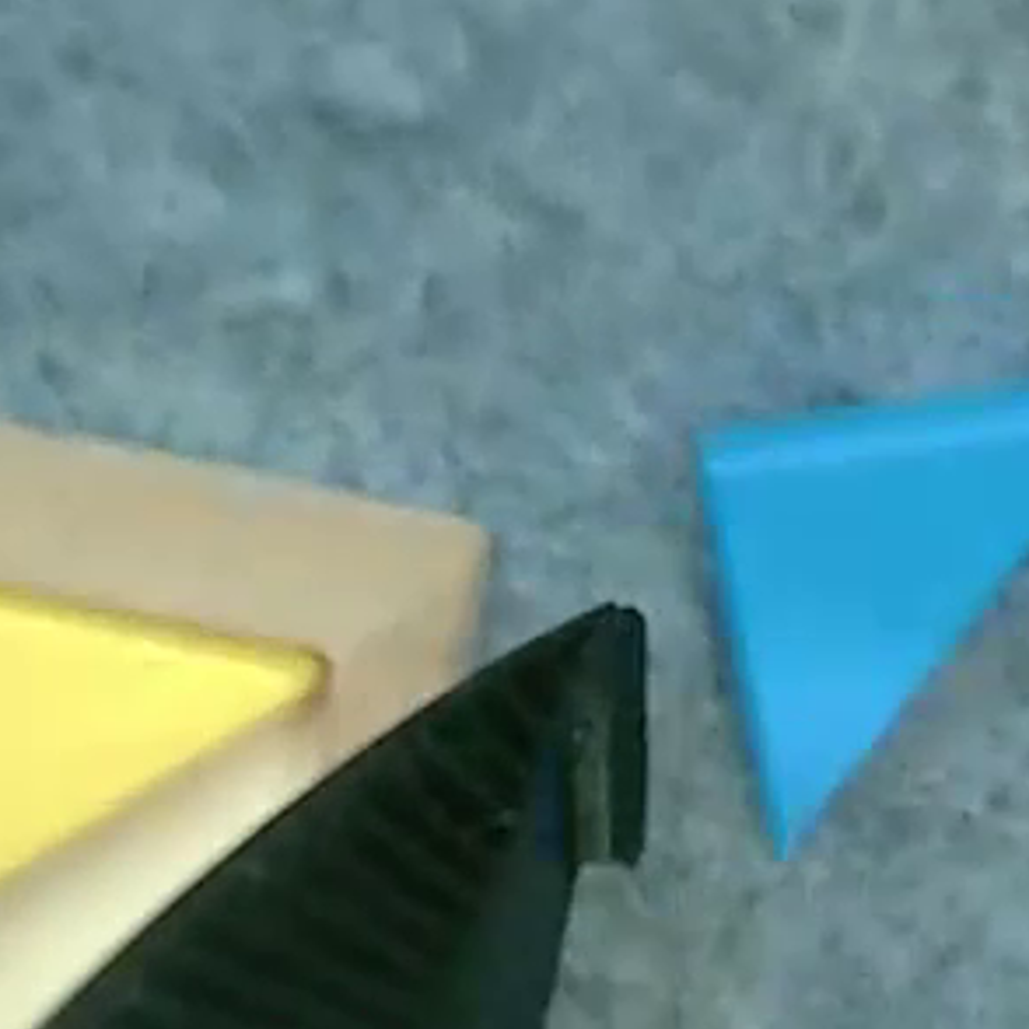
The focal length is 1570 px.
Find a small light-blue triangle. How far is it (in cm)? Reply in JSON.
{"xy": [887, 533], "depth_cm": 12.1}
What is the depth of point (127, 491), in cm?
12.2
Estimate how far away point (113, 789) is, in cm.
12.7
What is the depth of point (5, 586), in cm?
12.4
